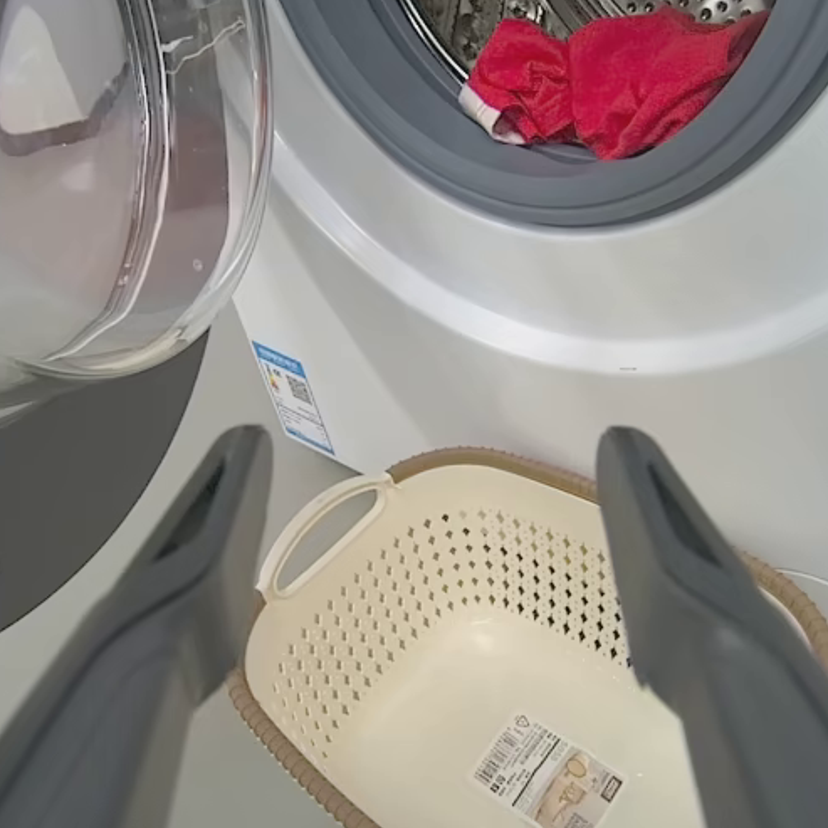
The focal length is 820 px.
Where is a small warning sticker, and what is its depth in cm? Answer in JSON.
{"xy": [538, 773], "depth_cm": 52.1}
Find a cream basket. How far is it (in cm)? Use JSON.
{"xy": [434, 642], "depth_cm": 60.9}
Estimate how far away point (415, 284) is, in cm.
53.5
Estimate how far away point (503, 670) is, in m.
0.584
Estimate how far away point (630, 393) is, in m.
0.449
